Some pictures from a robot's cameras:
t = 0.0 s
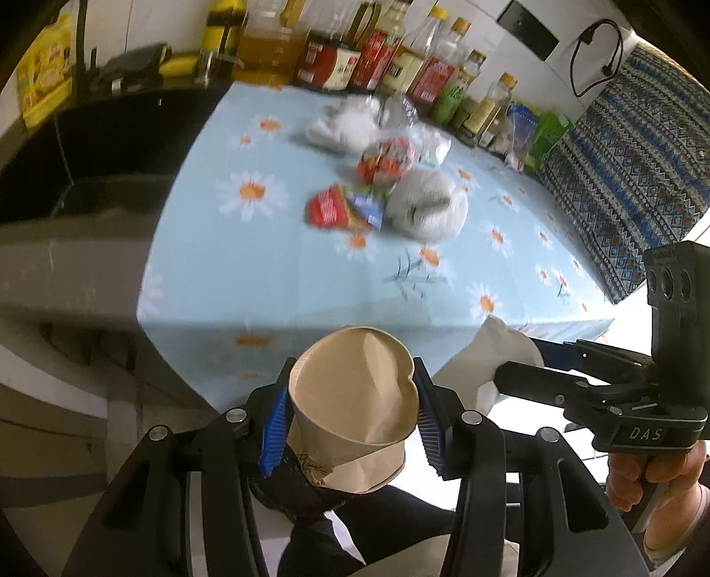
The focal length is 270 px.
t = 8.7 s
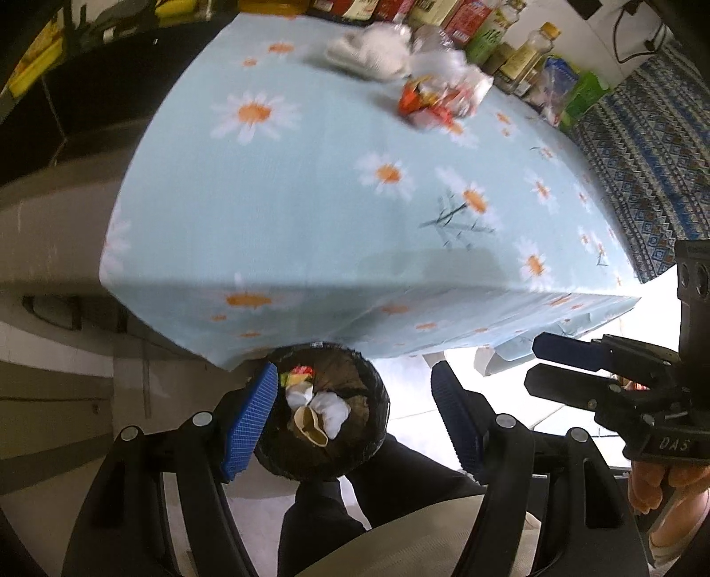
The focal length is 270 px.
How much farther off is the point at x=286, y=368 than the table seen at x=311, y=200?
~0.326 m
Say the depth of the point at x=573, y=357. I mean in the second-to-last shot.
~0.148 m
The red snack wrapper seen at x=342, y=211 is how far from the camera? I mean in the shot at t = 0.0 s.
~0.217 m
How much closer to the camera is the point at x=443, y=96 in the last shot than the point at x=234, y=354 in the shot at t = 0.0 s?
0.046 m
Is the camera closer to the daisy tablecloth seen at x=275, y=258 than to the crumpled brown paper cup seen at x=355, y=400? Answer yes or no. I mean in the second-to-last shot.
No
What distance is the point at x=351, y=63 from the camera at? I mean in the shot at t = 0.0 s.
~0.337 m
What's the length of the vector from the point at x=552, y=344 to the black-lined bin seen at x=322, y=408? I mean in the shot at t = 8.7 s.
~0.429 m
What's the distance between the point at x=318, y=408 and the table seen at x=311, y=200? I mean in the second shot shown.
~0.434 m
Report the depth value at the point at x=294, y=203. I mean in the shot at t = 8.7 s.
~0.137 m
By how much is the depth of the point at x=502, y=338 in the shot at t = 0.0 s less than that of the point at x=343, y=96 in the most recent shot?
0.037 m
